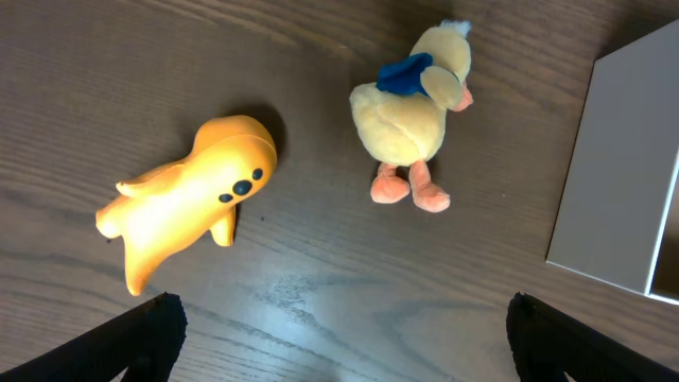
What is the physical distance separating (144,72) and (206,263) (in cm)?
17.6

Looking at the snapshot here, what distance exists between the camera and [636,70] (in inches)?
10.02

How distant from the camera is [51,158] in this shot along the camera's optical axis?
300 mm

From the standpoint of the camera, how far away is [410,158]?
25.7 centimetres

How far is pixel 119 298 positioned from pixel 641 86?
1.475ft

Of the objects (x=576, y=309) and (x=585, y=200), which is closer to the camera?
(x=585, y=200)

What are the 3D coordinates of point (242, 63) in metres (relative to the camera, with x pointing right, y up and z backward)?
(-0.087, 0.112, -0.301)

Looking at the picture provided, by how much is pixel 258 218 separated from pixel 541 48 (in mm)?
293

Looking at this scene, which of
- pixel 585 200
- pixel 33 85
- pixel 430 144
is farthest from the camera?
pixel 33 85

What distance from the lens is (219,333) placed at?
30.3cm

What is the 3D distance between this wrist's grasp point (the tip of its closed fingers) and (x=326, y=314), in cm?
22.2

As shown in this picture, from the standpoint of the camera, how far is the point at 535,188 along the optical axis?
305mm

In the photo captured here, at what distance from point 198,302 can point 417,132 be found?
23.5 cm

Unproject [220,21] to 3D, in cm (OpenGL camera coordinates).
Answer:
(-10.7, 14.9, -30.1)

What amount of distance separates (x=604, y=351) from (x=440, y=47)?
0.234 meters

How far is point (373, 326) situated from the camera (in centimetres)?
30.5

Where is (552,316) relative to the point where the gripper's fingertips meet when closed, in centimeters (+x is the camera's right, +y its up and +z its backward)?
(4.8, 0.6, 2.0)

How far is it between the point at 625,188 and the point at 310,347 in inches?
10.78

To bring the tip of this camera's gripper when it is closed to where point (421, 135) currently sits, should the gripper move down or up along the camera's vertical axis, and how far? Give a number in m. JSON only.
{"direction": "up", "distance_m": 0.073}

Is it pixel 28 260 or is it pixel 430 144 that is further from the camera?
pixel 28 260

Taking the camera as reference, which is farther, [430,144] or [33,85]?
[33,85]

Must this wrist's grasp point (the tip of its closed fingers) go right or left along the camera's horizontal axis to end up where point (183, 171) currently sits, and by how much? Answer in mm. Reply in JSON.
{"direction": "left", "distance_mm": 110}

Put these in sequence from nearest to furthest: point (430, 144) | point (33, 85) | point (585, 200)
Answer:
point (430, 144)
point (585, 200)
point (33, 85)

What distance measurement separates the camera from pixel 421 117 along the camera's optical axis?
9.54 inches

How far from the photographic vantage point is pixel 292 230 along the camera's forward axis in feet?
0.994

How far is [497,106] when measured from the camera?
30.4 centimetres

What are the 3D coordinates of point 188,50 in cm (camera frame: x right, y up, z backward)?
(-13.5, 12.4, -30.1)
